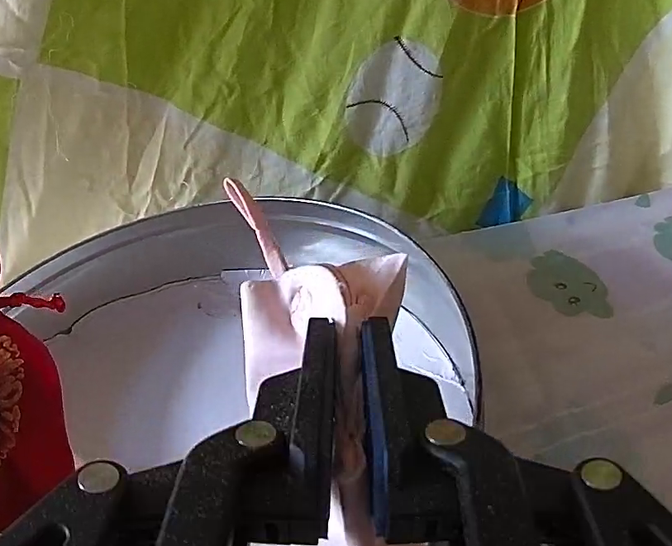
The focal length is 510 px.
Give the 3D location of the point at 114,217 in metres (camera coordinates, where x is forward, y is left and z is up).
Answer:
(0.325, 0.152, 0.035)

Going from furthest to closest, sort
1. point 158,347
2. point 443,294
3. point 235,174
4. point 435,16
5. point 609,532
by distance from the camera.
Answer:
point 235,174, point 158,347, point 435,16, point 443,294, point 609,532

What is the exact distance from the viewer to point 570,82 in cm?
27.5

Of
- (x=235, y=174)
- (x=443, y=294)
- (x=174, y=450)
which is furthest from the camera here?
(x=235, y=174)

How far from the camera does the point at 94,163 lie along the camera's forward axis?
296mm

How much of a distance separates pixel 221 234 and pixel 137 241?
0.175ft

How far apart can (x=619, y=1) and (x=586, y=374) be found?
0.728ft

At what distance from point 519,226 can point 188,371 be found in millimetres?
224

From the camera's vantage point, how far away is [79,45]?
0.794 feet

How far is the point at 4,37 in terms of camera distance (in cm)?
22.1

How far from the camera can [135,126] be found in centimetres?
28.7

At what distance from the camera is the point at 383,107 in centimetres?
28.4

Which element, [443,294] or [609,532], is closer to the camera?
[609,532]

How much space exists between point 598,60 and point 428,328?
199mm

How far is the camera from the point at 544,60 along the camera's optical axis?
0.884ft

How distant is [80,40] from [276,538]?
0.902ft

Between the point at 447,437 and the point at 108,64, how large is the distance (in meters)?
0.274

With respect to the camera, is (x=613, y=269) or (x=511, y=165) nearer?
(x=613, y=269)

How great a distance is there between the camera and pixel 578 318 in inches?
9.61

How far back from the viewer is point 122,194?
1.035 feet

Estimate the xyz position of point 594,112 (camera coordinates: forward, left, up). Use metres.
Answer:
(0.288, -0.169, 0.099)

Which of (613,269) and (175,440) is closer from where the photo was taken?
(175,440)

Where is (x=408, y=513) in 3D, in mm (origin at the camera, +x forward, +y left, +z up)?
(70, -11, -37)
